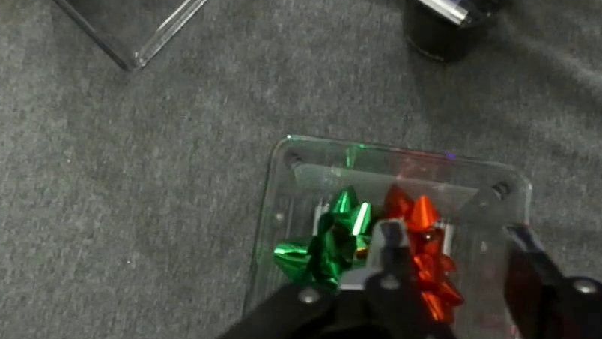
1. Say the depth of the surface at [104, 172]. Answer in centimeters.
Approximately 29.9cm.
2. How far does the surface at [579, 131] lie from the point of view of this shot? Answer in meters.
Somewhere near 0.279m.
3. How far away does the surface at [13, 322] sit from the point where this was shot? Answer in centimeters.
Its depth is about 28.6cm.
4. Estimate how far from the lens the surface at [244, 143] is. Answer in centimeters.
Roughly 29.5cm from the viewpoint.
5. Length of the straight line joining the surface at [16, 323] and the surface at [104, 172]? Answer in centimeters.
Close to 8.5cm.
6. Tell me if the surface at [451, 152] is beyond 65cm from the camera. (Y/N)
N
